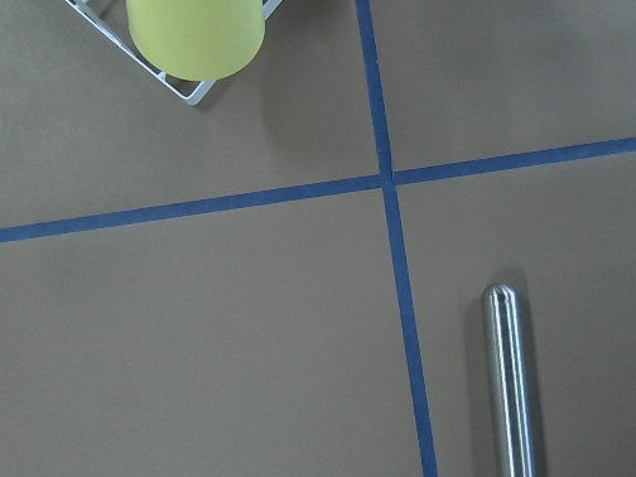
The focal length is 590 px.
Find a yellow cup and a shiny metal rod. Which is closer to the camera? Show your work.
Yellow cup: at (194, 15), depth ≈ 28.5 cm
Shiny metal rod: at (500, 300), depth ≈ 38.5 cm
Comparison: 28.5 < 38.5
Answer: yellow cup
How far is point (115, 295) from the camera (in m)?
0.410
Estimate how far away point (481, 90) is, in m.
0.408
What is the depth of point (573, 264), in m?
0.401
